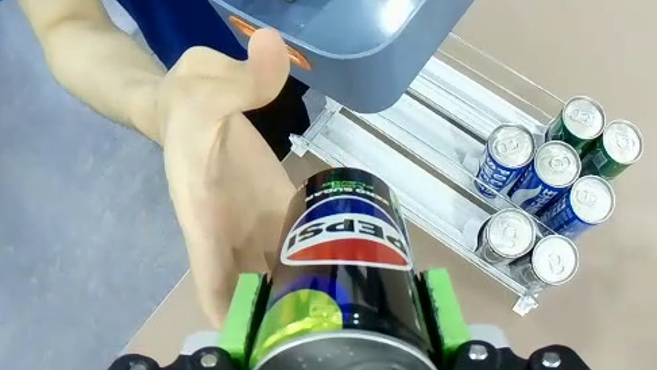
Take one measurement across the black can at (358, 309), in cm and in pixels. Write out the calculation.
Real span ≈ 3.9 cm
Edges: (267, 304), (421, 314)
Span in the image = √((421 - 267)² + (314 - 304)²) = 154 px
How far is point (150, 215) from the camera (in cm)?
160.8
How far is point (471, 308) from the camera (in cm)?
57.3
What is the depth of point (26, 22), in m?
2.053
